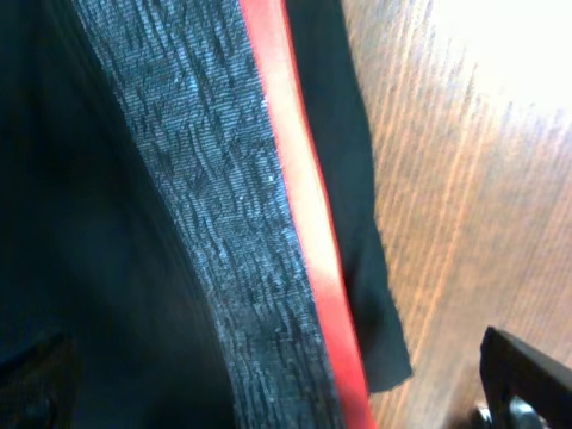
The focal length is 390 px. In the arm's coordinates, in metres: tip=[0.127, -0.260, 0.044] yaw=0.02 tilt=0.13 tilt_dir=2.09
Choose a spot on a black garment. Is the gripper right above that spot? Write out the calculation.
Black garment: at (37, 249)
Spot straight below the gripper: (273, 273)
Error right in the image ≈ -0.096 m
Error up in the image ≈ 0.000 m
Image right, in the arm's axes = (cos(yaw), sin(yaw)) = (cos(0.02), sin(0.02)) = (1.000, 0.020)
Image up, in the arm's axes = (-sin(yaw), cos(yaw)) = (-0.020, 1.000)
Move = error right × image right + error up × image up = -0.096 × (1.000, 0.020) + 0.000 × (-0.020, 1.000) = (-0.096, -0.002) m
Goal = tip + move = (0.127, -0.260) + (-0.096, -0.002) = (0.031, -0.262) m
Distance to move = √((-0.096)² + (-0.002)²) = 0.096 m
Lined up (within 0.02 m)? 0.096 ≥ 0.02, so no
